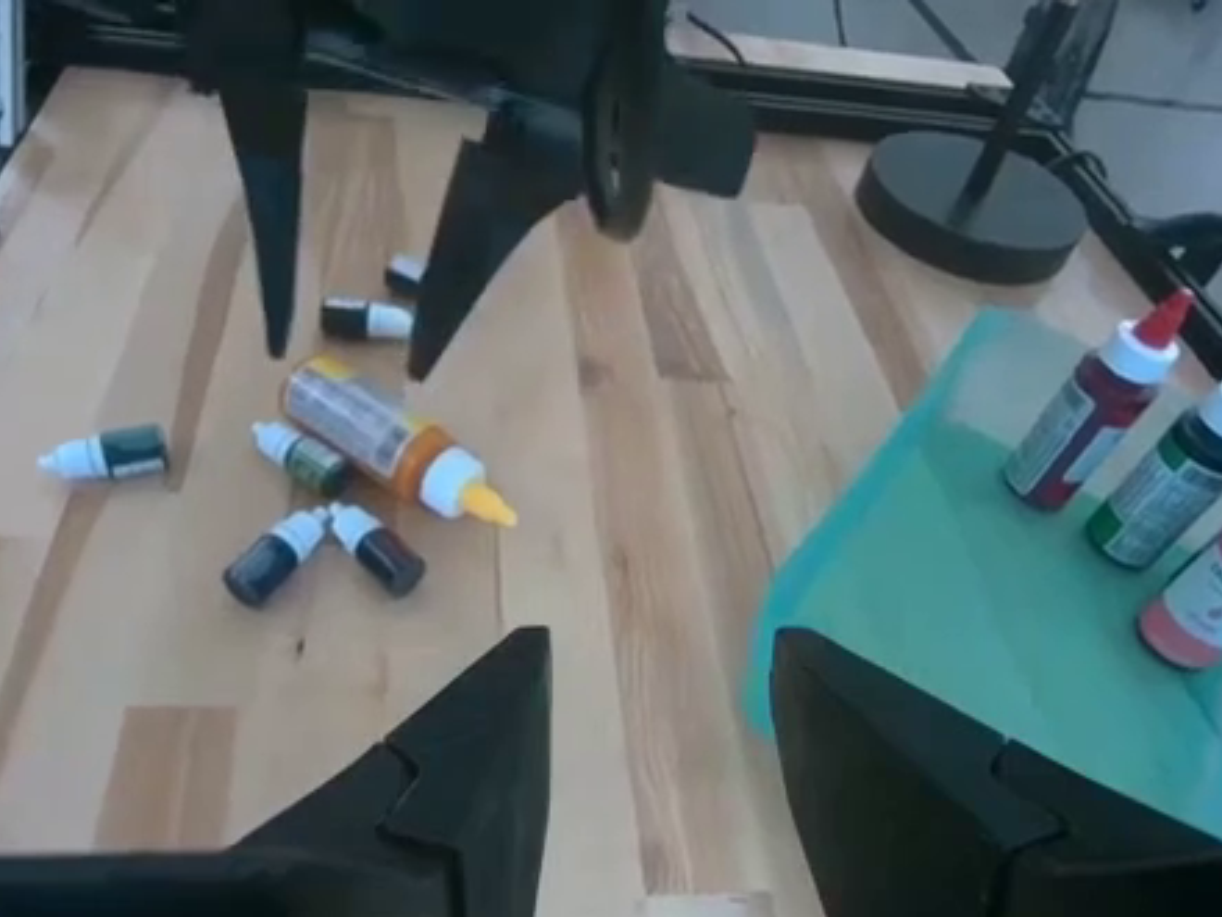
How wide does the hand have to open to take the red-capped bottle at [1109, 390] in centimetres? Number only. 3.2
Guess the length of the bigger orange bottle at [337, 404]. Report lengths in centimetres. Number only. 11.6
How wide must the gripper open to fit around the bigger orange bottle at [337, 404] in centimetres? Number only. 2.9
Let me know the length of the red-capped bottle at [1109, 390]. Report lengths in centimetres. Number only. 11.5
